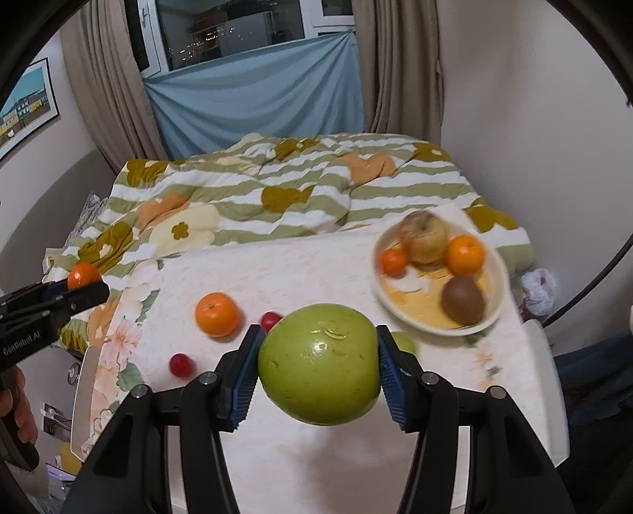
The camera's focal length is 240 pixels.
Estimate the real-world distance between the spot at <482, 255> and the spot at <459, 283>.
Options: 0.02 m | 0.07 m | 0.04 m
0.07 m
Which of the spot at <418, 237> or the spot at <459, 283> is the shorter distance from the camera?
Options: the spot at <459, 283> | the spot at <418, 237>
the spot at <459, 283>
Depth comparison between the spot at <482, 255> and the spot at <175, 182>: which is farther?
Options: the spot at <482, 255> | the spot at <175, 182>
the spot at <175, 182>
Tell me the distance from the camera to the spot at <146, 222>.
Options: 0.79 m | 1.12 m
0.79 m
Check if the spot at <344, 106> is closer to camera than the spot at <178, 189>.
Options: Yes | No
No
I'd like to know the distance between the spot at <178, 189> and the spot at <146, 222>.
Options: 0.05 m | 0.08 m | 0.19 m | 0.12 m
0.19 m
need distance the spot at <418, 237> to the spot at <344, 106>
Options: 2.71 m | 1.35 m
1.35 m
